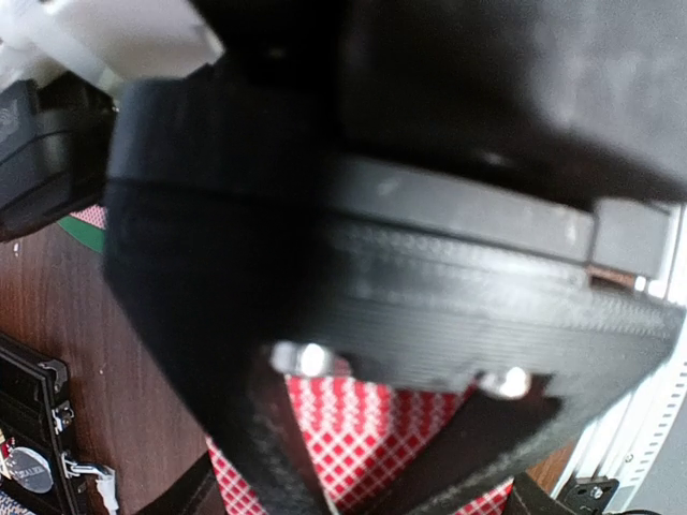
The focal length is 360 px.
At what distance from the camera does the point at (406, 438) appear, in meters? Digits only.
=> 0.069
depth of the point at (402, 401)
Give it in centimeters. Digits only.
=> 6.6
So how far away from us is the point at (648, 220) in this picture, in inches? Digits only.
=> 1.4
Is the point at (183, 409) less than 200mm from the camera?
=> no
